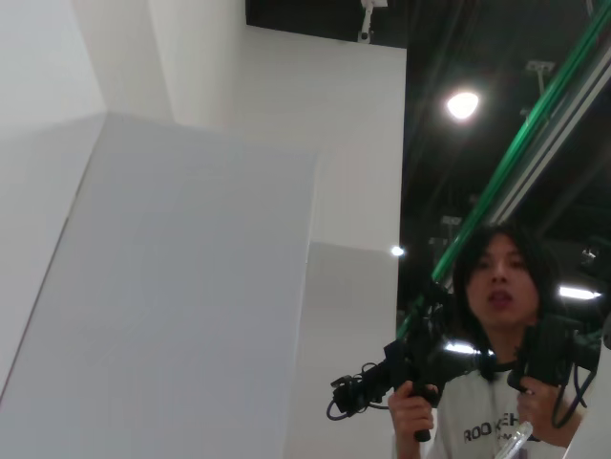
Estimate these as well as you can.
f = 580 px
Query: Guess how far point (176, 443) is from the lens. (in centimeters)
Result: 78.3 cm
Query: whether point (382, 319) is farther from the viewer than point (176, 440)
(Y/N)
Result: Y
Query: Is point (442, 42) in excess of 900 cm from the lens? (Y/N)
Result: N
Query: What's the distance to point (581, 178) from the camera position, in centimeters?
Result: 376.5 cm
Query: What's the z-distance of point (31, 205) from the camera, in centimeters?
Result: 79.2 cm
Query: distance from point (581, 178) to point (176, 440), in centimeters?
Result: 363.1 cm
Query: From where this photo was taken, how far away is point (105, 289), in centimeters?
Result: 86.9 cm
